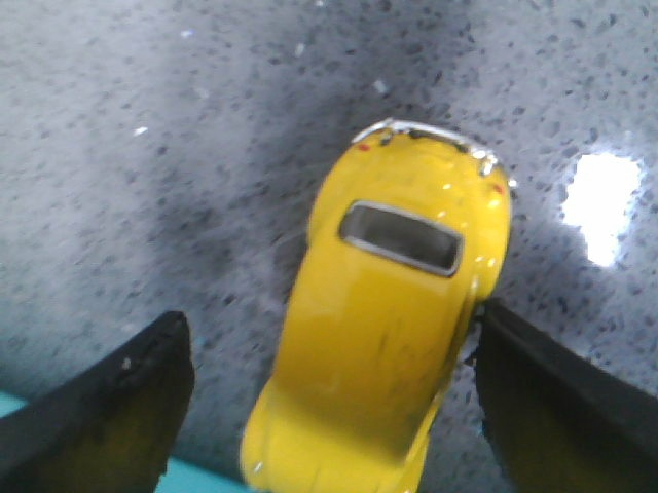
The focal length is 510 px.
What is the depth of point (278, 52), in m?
0.134
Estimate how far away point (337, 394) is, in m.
0.102
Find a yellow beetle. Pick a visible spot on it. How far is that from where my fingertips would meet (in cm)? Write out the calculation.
Where the fingertips would meet: pixel (328, 370), depth ≈ 11.6 cm
Yellow beetle: pixel (409, 221), depth ≈ 9.9 cm
Forward = object depth − fingertip depth = 9.9 − 11.6 = -1.7 cm
Right of the fingertips ≈ 1.6 cm
Down from the fingertips ≈ -3.4 cm
Straight-line distance = √(forward² + right² + down²) = √((-1.7)² + 1.6² + (-3.4)²) = 4.1 cm
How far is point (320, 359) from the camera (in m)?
0.102
